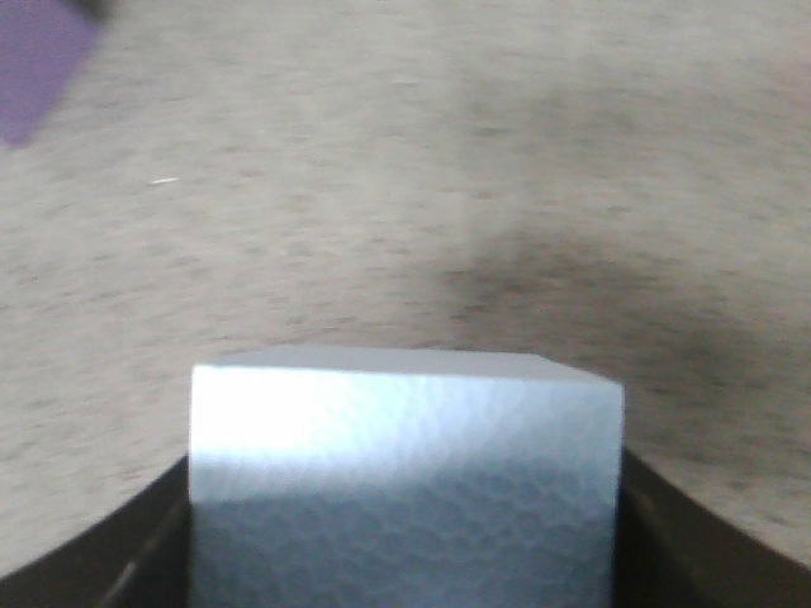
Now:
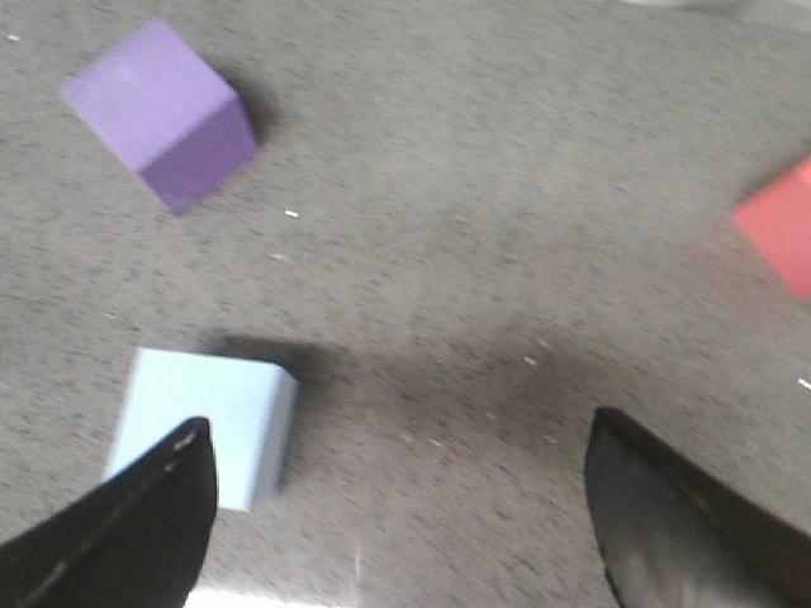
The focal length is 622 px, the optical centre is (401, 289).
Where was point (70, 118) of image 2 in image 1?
out of view
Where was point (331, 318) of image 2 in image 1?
[242, 257]
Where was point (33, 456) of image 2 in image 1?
out of view
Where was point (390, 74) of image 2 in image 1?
out of view
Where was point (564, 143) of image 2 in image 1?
out of view
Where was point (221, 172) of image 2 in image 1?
[58, 74]
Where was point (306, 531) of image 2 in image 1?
hidden
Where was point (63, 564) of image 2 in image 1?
on the gripper
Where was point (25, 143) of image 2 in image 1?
out of view
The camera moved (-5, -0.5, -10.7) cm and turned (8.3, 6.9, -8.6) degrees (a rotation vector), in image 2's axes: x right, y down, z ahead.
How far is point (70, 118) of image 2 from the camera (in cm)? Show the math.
Same point in image 1: out of view, so can't triangulate
Depth: about 35.8 cm
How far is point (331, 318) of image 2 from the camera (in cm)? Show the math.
Same point in image 1: (242, 257)
Lens distortion: small
Without the rotation = (242, 257) rotated by (-8.3, -6.9, 8.6) degrees = (159, 317)
Parallax in x = 159 - 331 = -172 px
Pixels from centre = 159 - 401 = -242 px
Depth = (focal length * move right - pixels from centre * move ahead) / parallax = (622 * (-5) - (-242) * (-10.7)) / (-172) = (-3110 - 2589.4) / (-172) = -5699.4 / (-172) = 33.1 cm
